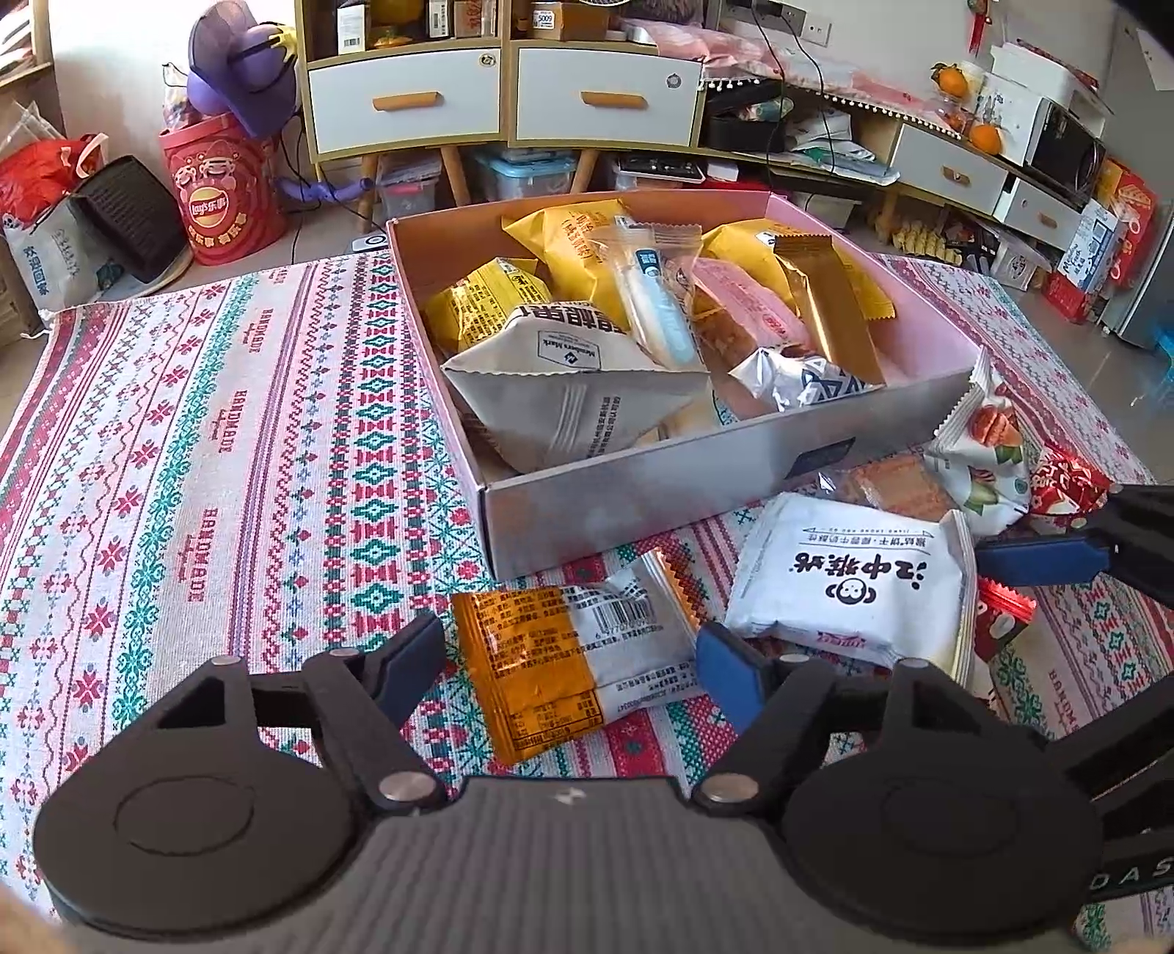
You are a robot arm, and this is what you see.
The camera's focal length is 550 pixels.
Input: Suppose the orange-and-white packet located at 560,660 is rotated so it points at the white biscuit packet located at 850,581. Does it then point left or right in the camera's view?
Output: Right
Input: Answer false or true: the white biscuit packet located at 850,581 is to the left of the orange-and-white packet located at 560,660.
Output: False
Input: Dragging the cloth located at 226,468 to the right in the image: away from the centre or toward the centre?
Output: Toward the centre
